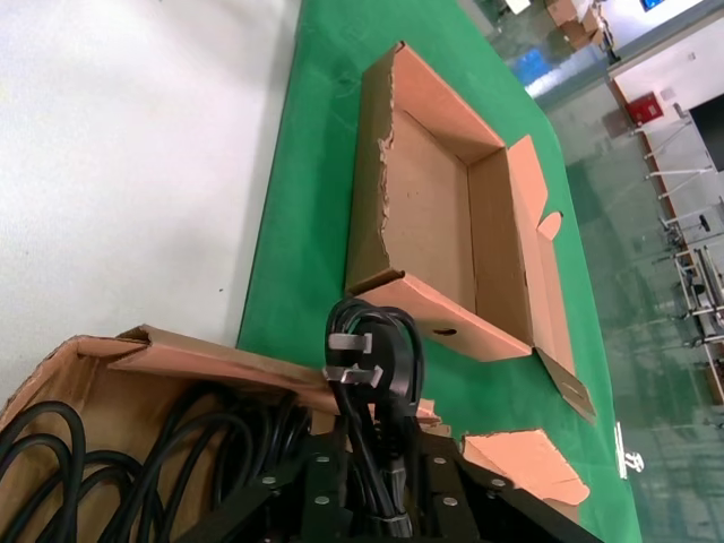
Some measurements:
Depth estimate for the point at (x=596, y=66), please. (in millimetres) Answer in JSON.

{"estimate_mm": 5882}

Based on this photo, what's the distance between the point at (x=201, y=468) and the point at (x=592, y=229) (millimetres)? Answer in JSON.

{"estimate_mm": 3908}

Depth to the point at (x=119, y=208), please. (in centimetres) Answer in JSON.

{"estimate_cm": 23}

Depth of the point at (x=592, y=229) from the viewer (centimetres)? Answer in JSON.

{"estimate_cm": 358}

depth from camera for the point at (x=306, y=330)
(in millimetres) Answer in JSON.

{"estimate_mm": 279}

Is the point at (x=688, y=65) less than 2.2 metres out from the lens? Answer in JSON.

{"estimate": false}

